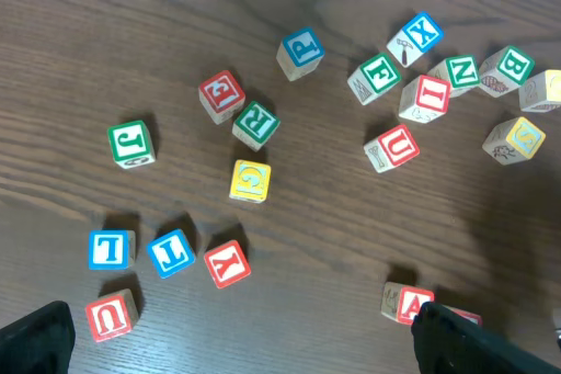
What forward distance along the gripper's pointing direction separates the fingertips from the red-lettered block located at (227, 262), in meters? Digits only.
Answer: 0.163
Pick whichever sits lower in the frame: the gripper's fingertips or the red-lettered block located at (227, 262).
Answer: the gripper's fingertips
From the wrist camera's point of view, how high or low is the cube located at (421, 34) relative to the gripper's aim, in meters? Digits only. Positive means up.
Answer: 0.064
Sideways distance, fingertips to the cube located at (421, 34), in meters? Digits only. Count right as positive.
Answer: 0.164
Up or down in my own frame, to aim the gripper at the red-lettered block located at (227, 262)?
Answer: down
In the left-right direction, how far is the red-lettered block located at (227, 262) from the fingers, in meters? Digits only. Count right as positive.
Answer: -0.010
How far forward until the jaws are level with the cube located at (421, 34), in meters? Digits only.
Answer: 0.281
